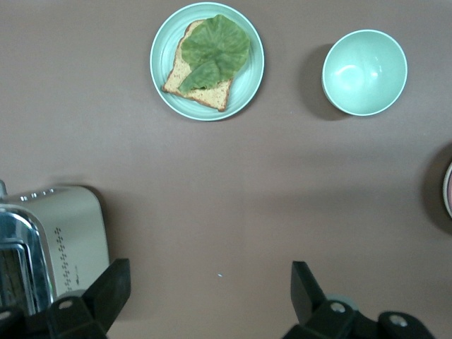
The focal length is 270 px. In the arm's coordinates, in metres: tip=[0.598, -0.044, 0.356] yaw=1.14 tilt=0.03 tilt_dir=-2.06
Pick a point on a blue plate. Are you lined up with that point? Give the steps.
Blue plate: at (248, 78)
Spot straight below the gripper: (229, 189)
Gap right in the image ≈ 0.039 m
Gap up in the image ≈ 0.201 m
Image right, in the arm's axes = (cos(yaw), sin(yaw)) = (cos(1.14), sin(1.14)) = (0.418, 0.909)
Image up, in the arm's axes = (-sin(yaw), cos(yaw)) = (-0.909, 0.418)
Move = gap right * image right + gap up * image up = 0.039 * (0.418, 0.909) + 0.201 * (-0.909, 0.418) = (-0.166, 0.119) m
Goal = tip + move = (0.598, -0.044) + (-0.166, 0.119) = (0.432, 0.075) m
Length of the move = sqrt((-0.166)^2 + 0.119^2) = 0.204 m
Lined up (within 0.02 m)? 0.204 >= 0.02, so no
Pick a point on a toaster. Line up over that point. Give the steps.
Toaster: at (54, 251)
Spot straight below the gripper: (229, 189)
Gap right in the image ≈ -0.241 m
Gap up in the image ≈ -0.062 m
Image right, in the arm's axes = (cos(yaw), sin(yaw)) = (cos(1.14), sin(1.14)) = (0.418, 0.909)
Image up, in the arm's axes = (-sin(yaw), cos(yaw)) = (-0.909, 0.418)
Move = gap right * image right + gap up * image up = -0.241 * (0.418, 0.909) + (-0.062) * (-0.909, 0.418) = (-0.044, -0.245) m
Goal = tip + move = (0.598, -0.044) + (-0.044, -0.245) = (0.554, -0.289) m
Length of the move = sqrt((-0.044)^2 + (-0.245)^2) = 0.249 m
Lined up before the move (within 0.02 m)? 0.249 >= 0.02, so no
